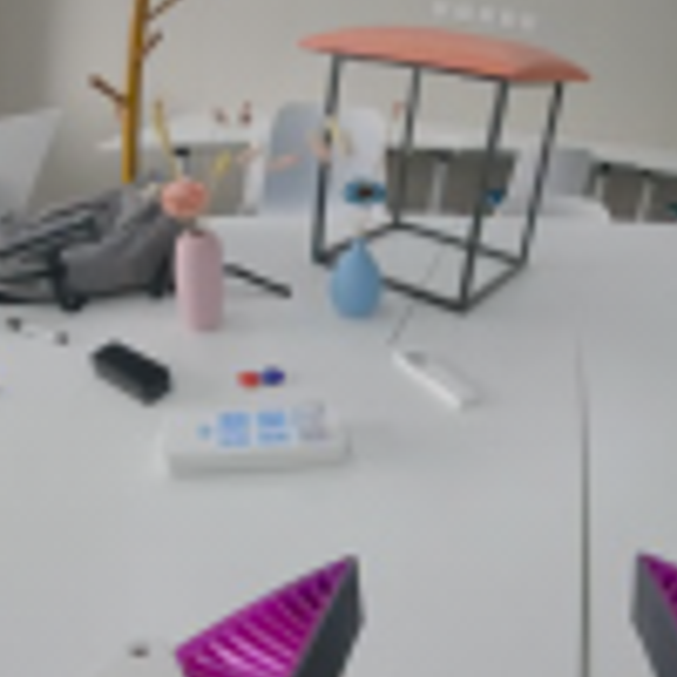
Q1. Has the white table at [558, 436] got more than 20 in of space between it and the camera? (Y/N)
A1. Y

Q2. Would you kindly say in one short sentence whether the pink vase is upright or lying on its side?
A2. The pink vase is standing upright.

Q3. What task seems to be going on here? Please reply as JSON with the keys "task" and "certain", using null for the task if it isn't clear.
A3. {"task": null, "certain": false}

Q4. Order the spot at [77, 585] and the wooden coat rack at [138, 16] by distance to the camera: which is closest?
A4. the spot at [77, 585]

Q5. Measure the white table at [558, 436] to the blue bottle at [355, 280], straight line.
A5. 16.5 in

Q6. The pink bottle at [206, 267] is how far from the camera?
A6. 35.4 in

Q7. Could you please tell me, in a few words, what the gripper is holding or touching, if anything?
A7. Nothing that can be seen.

